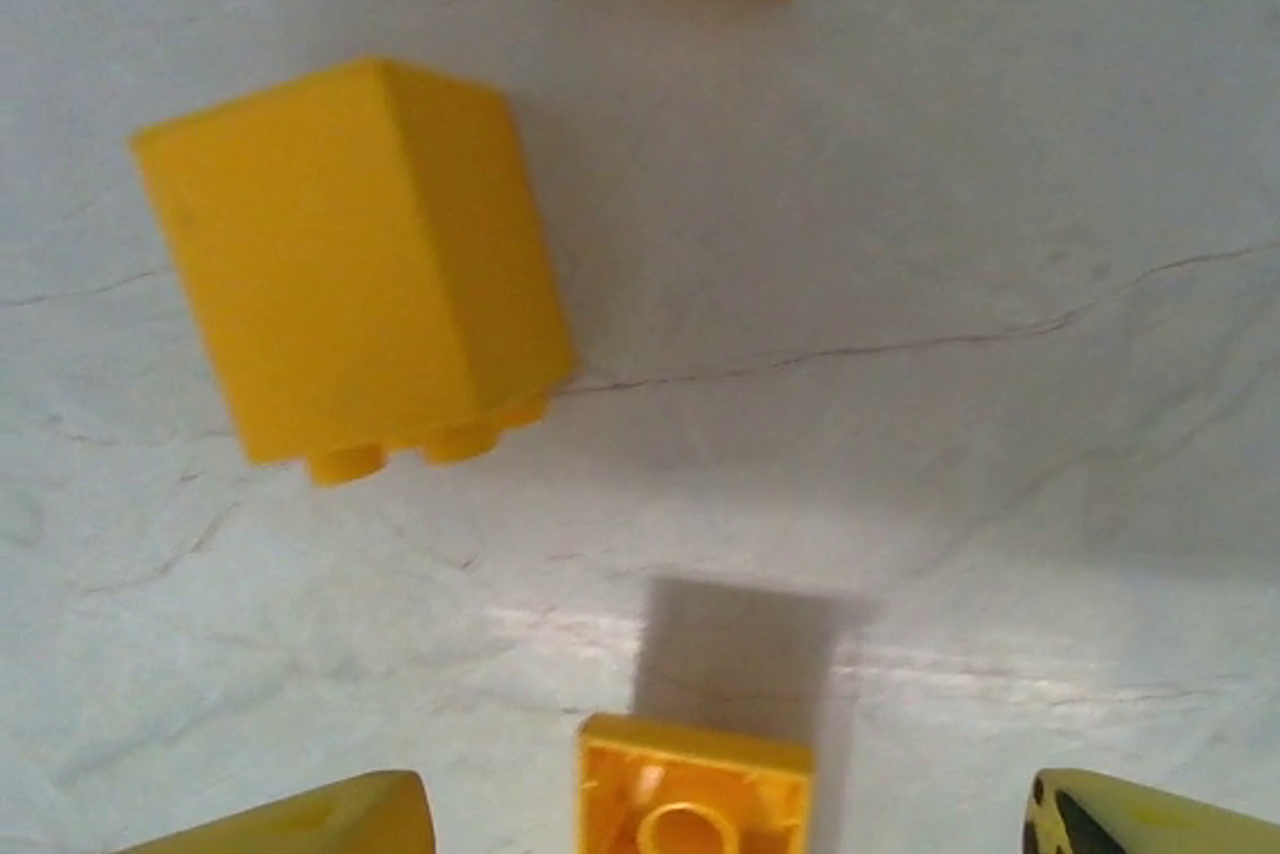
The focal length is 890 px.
The yellow lego at <348, 213> has a width of 42 millimetres.
